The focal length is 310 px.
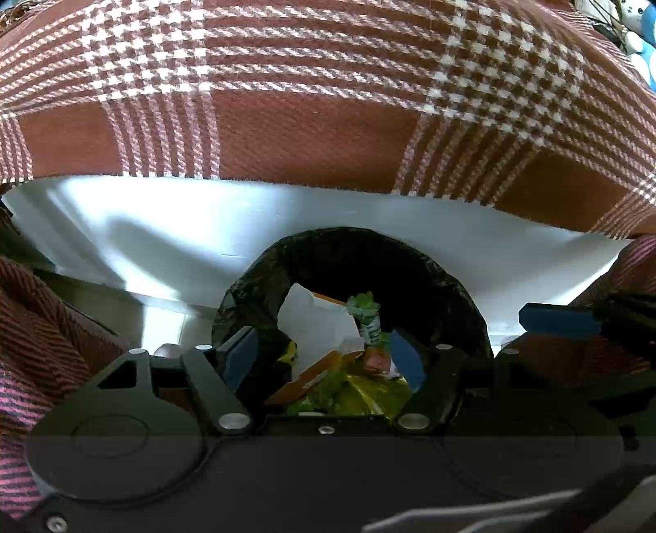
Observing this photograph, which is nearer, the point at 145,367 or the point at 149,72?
the point at 145,367

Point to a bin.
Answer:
(352, 245)

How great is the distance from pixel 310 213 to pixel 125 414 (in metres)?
0.29

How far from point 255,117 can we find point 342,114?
52mm

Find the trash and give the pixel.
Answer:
(328, 361)

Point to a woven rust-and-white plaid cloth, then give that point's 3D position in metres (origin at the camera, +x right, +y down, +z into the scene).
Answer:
(328, 82), at (0.001, -0.093, 0.144)

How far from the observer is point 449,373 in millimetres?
79

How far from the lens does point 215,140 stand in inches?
7.07

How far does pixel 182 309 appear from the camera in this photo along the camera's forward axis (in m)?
0.66

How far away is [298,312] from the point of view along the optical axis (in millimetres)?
387

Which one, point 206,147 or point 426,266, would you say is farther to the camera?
point 426,266

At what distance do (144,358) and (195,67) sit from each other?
0.480 feet

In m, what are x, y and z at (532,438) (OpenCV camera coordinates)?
(0.042, 0.037, 0.043)

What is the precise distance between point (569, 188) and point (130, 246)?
0.57m

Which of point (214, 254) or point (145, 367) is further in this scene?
point (214, 254)

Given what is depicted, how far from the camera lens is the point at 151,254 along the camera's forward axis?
0.45m

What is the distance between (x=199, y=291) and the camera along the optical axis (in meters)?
0.56

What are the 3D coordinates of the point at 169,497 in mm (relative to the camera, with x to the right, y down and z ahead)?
(-26, 39, 34)

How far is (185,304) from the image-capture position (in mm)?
634

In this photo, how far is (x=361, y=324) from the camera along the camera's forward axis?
1.297 ft
